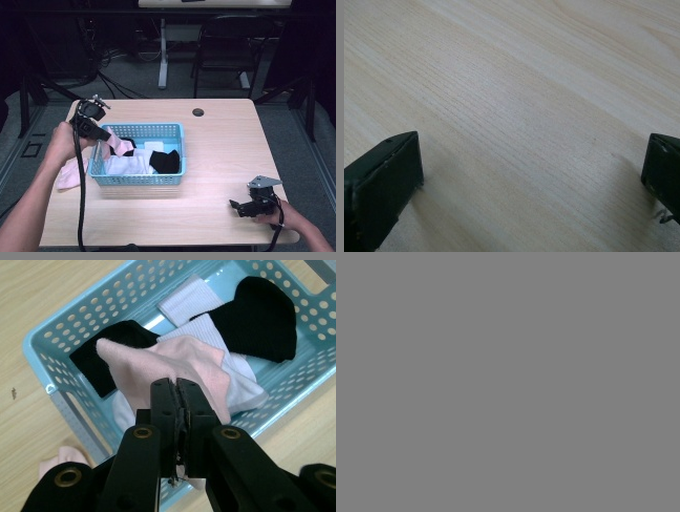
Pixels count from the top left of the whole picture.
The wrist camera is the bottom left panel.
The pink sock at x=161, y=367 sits 5.6 in from the camera.
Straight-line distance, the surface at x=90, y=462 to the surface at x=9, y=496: 4.4 in.
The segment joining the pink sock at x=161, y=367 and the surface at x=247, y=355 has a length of 7.6 in.
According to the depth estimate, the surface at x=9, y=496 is 10.7 in from the camera.
